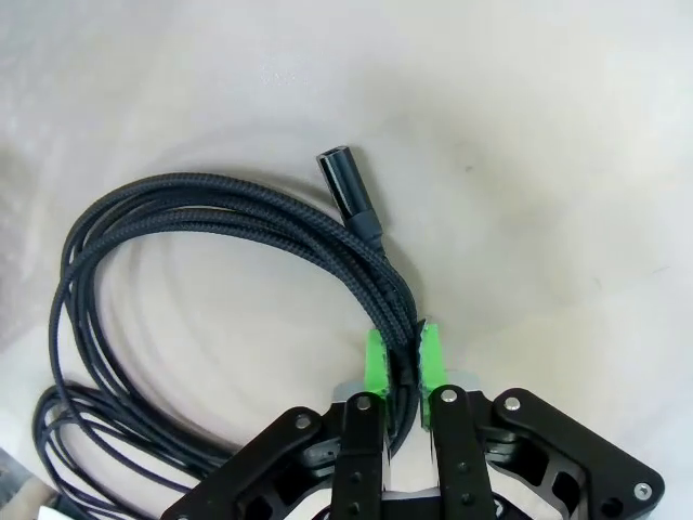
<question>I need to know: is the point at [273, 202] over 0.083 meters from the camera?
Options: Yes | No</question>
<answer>Yes</answer>
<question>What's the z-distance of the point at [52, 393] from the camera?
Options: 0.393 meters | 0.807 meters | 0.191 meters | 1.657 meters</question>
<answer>0.191 meters</answer>
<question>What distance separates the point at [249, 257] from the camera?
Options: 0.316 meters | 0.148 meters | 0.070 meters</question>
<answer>0.148 meters</answer>
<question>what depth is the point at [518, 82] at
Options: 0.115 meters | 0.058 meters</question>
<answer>0.115 meters</answer>
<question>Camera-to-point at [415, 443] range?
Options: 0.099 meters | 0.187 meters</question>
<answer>0.187 meters</answer>
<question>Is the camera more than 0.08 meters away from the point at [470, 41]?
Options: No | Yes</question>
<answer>Yes</answer>
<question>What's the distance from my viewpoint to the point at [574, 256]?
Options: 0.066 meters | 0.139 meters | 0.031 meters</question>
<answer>0.139 meters</answer>
